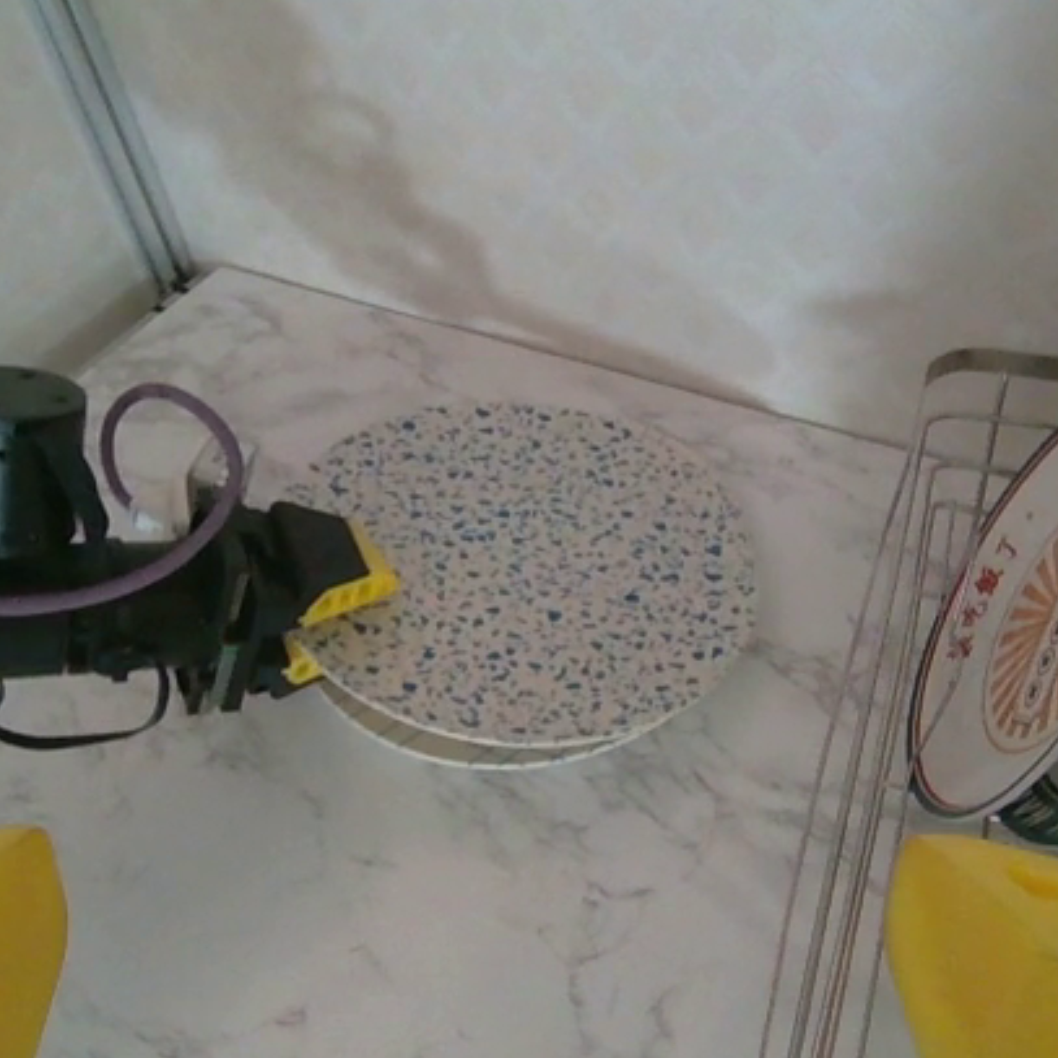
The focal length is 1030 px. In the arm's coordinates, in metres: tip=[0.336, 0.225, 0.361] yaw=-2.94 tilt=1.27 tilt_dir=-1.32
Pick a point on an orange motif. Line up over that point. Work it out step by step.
Orange motif: pixel (1054, 599)
Spot straight below the gripper: below the image
Error right in the image ≈ 0.188 m
Error up in the image ≈ 0.222 m
Image right, in the arm's axes = (cos(yaw), sin(yaw)) = (cos(-2.94), sin(-2.94)) = (-0.980, -0.200)
Image up, in the arm's axes = (-sin(yaw), cos(yaw)) = (0.200, -0.980)
Move = error right * image right + error up * image up = 0.188 * (-0.980, -0.200) + 0.222 * (0.200, -0.980) = (-0.140, -0.255) m
New position = tip + move = (0.336, 0.225) + (-0.140, -0.255) = (0.196, -0.030) m
Distance to move = sqrt((-0.140)^2 + (-0.255)^2) = 0.291 m
Lined up before moving (within 0.02 m)? 0.291 >= 0.02, so no
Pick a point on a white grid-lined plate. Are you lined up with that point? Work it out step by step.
White grid-lined plate: pixel (445, 729)
Spot straight below the gripper: below the image
Error right in the image ≈ -0.059 m
Error up in the image ≈ 0.218 m
Image right, in the arm's axes = (cos(yaw), sin(yaw)) = (cos(-2.94), sin(-2.94)) = (-0.980, -0.200)
Image up, in the arm's axes = (-sin(yaw), cos(yaw)) = (0.200, -0.980)
Move = error right * image right + error up * image up = -0.059 * (-0.980, -0.200) + 0.218 * (0.200, -0.980) = (0.101, -0.202) m
New position = tip + move = (0.336, 0.225) + (0.101, -0.202) = (0.437, 0.023) m
Distance to move = sqrt(0.101^2 + (-0.202)^2) = 0.226 m
Lined up (within 0.02 m)? 0.226 >= 0.02, so no
